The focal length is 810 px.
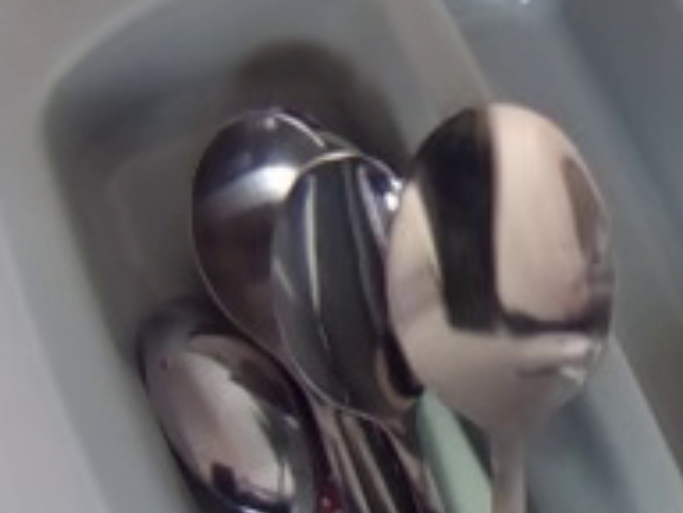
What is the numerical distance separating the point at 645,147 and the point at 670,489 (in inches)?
2.70

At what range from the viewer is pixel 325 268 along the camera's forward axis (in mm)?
122

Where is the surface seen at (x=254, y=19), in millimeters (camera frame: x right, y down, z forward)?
(-16, -40, 132)

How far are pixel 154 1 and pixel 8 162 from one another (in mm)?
33

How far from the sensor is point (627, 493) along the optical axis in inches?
4.19

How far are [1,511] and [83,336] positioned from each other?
4.6 cm

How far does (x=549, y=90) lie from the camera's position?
0.511ft

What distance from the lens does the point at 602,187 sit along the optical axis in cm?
15.1

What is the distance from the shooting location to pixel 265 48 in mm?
138

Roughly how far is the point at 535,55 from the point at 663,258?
0.048m

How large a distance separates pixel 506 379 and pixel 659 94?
7.7cm

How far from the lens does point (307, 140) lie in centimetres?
13.1

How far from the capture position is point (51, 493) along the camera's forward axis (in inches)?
5.28

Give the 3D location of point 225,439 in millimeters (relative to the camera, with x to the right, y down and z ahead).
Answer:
(-20, 29, 130)

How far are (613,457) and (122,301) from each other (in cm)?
8.8

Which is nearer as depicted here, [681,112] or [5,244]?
[5,244]

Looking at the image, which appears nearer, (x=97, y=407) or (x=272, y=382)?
(x=97, y=407)

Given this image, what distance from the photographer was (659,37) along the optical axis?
134mm

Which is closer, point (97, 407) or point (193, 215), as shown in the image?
point (97, 407)

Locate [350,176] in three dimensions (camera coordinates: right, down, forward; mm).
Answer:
(1, -12, 123)

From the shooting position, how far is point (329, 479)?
0.427 feet
